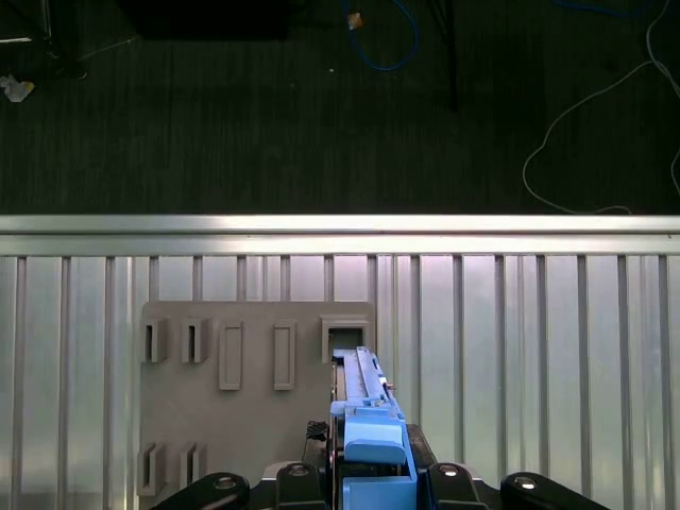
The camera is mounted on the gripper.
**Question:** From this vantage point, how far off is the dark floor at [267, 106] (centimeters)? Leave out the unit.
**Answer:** 120.4

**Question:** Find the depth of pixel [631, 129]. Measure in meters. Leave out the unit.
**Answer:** 1.257

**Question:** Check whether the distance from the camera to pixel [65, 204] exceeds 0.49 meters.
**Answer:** yes

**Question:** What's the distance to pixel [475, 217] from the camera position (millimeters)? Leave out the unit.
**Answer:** 392

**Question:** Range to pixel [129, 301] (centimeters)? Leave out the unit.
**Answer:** 37.8

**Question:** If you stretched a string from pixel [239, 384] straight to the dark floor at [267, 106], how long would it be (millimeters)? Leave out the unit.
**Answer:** 1012

